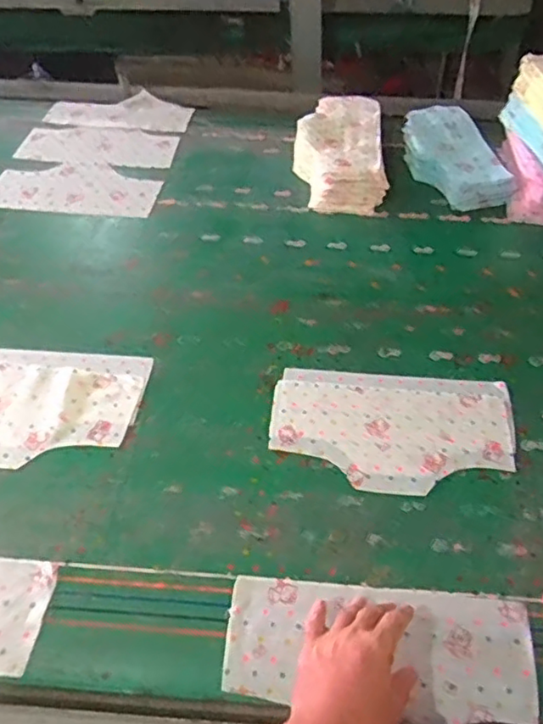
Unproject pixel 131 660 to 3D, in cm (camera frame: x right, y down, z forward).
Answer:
(-14.6, 31.4, 64.9)

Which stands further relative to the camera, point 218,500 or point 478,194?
point 478,194

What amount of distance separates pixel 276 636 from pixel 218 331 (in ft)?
1.525

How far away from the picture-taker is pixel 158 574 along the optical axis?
704mm

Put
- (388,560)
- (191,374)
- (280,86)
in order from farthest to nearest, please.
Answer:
(280,86) → (191,374) → (388,560)

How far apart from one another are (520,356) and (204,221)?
60.2 centimetres

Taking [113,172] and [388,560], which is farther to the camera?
[113,172]

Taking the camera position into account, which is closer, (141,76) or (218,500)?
(218,500)

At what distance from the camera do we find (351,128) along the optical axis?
1248mm

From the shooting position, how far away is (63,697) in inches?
24.81

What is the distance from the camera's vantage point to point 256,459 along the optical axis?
31.24 inches

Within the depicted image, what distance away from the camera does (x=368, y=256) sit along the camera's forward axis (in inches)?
42.27

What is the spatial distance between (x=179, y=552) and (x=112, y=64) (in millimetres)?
2017

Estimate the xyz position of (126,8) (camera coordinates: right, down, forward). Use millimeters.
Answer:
(-453, -1113, 1947)

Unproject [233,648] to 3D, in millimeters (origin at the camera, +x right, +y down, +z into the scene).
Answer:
(-39, 303, 647)

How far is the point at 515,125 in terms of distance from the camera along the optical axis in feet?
4.093

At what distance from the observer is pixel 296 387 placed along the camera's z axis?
34.61 inches

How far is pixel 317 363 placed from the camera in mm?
911

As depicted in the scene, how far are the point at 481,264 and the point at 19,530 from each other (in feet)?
2.750

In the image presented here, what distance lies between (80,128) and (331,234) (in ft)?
2.224

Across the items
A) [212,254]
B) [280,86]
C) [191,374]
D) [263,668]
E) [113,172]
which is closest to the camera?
[263,668]

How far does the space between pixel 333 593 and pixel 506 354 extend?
45.8cm

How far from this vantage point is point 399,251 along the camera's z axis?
107.0 cm
